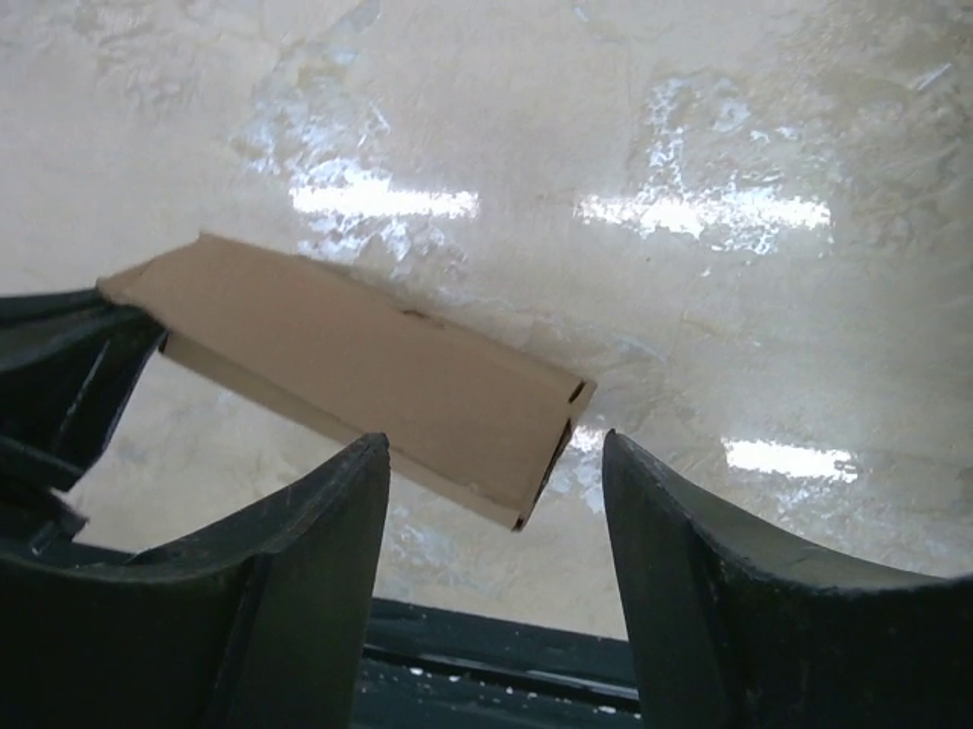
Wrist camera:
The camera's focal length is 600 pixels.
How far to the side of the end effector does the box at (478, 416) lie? The side-to-side move that centers the gripper on the box is 0.6 centimeters left.
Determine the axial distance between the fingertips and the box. Moving straight along its axis, the tool tip reaches the level of the box after 4.9 centimeters.
